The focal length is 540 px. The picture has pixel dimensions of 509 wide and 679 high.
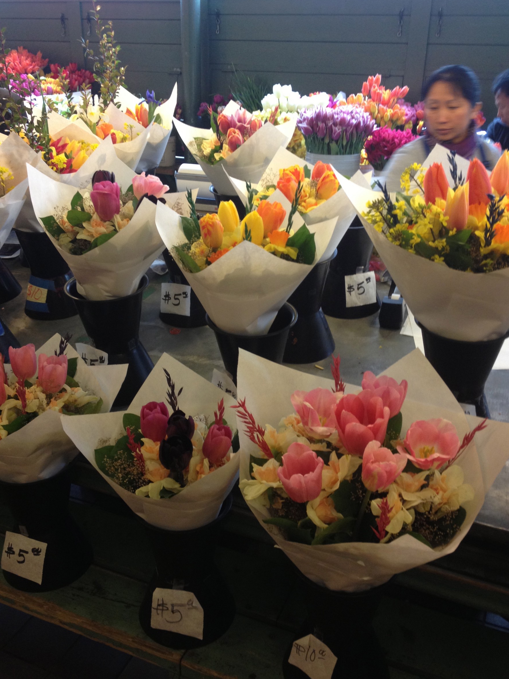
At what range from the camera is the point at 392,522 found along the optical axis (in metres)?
0.66

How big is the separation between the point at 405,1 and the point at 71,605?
480 centimetres

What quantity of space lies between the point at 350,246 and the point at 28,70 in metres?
3.19

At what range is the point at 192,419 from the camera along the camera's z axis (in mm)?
816

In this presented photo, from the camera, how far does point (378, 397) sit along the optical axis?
27.6 inches

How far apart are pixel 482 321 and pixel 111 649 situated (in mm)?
1411

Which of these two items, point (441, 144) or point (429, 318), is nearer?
point (429, 318)

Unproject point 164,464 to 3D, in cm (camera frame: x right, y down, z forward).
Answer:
(-13, 18, 80)

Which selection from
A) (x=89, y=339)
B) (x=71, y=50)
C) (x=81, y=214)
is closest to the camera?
(x=81, y=214)

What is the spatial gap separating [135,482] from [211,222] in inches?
19.9

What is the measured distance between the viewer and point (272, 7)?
4.83 metres

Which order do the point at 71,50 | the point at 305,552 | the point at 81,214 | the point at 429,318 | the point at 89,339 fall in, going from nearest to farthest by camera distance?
the point at 305,552 < the point at 429,318 < the point at 81,214 < the point at 89,339 < the point at 71,50

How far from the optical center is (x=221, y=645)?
1.04m

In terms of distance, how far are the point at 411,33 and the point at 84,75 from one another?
9.61 ft

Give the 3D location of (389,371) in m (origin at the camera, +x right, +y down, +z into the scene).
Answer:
(0.22, 0.05, 0.88)

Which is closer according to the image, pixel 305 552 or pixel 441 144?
pixel 305 552

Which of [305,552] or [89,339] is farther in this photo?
[89,339]

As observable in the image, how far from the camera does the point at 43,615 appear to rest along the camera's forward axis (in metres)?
1.14

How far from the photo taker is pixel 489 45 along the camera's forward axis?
13.7 feet

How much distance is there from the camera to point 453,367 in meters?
1.06

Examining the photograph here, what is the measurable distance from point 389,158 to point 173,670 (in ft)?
5.37

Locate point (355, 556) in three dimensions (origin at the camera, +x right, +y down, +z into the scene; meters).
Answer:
(0.12, 0.27, 0.67)

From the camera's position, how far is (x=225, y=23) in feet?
16.5
